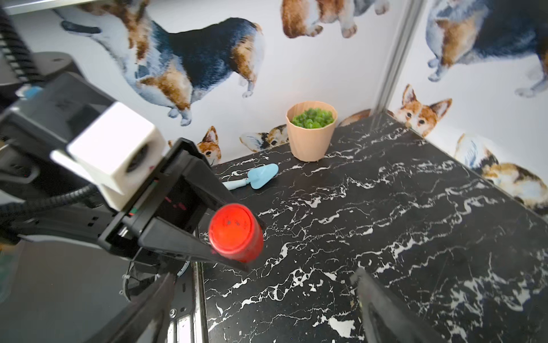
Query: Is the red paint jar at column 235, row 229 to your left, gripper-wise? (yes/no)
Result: Yes
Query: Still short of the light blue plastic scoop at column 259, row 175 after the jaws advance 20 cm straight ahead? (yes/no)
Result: Yes
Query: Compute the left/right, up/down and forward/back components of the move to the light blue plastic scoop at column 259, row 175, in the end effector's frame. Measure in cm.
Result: Left 2.2 cm / down 15.6 cm / forward 41.5 cm
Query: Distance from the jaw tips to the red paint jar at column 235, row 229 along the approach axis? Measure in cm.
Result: ~3.5 cm
